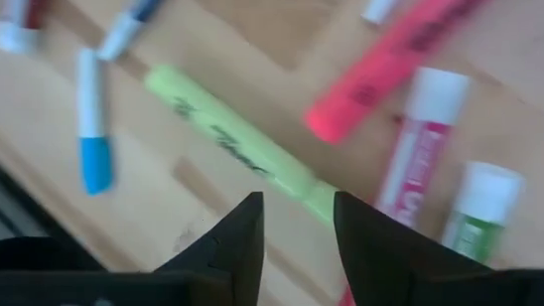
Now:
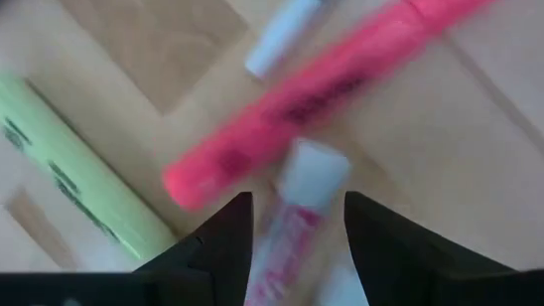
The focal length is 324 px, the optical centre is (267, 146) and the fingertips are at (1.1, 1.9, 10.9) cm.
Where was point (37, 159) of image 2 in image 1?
[201, 125]
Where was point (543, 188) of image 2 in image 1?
out of view
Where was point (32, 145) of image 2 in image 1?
[197, 114]
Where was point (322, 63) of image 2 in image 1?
out of view
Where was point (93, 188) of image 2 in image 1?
[247, 139]
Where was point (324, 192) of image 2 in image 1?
[450, 105]
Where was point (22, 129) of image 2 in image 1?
[189, 103]
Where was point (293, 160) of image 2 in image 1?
[419, 85]
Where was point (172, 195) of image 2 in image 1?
[315, 133]
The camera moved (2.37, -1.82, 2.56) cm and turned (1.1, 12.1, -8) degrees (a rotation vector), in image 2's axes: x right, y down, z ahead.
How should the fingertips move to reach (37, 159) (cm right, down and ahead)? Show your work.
Match in image 1: (201, 125)
Lens distortion: small
Corrected for the turn = (201, 125) rotated by (-1.1, -12.1, 8) degrees = (129, 115)
Parallax in x = 129 - 37 = 92 px
Pixels from centre = 129 - 267 = -138 px
Depth = (focal length · move right - pixels from centre · move ahead) / parallax = (324 · 2.37 - (-138) · 2.56) / 92 = (767.88 - (-353.28)) / 92 = 1121.16 / 92 = 12.2 cm
Right of the camera = (x - centre x) · depth / focal length = (37 - 267) · 12.2 / 324 = -8.7 cm
Down from the camera = (y - centre y) · depth / focal length = (159 - 146) · 12.2 / 324 = 0.5 cm
From the fingertips = (right, down, depth) - fingertips = (-8.7, 0.5, 12.2) - (1.1, 1.9, 10.9) = (-9.8, -1.4, 1.3) cm
Would the fingertips close on that exact spot? no
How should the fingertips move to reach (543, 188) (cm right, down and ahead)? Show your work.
Match in image 1: out of view, so can't triangulate
Depth ≈ 10.2 cm
Right of the camera = (x - centre x) · depth / focal length = (543 - 267) · 10.2 / 324 = 8.7 cm
Down from the camera = (y - centre y) · depth / focal length = (188 - 146) · 10.2 / 324 = 1.3 cm
From the fingertips = (right, down, depth) - fingertips = (8.7, 1.3, 10.2) - (1.1, 1.9, 10.9) = (7.6, -0.6, -0.7) cm
Would the fingertips close on that exact spot? no
